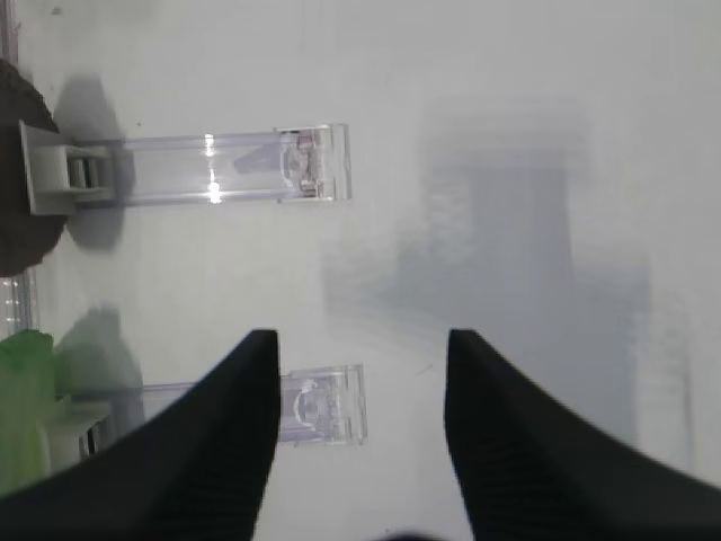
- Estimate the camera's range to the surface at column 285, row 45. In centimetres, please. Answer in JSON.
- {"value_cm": 27.7}
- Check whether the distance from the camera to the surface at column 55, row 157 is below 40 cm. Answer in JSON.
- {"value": true}
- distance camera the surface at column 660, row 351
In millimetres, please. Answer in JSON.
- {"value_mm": 290}
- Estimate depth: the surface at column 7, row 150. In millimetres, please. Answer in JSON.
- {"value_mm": 225}
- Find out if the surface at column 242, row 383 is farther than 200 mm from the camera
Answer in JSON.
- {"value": false}
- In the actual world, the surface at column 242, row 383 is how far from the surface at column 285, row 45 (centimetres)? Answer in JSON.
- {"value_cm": 22.4}
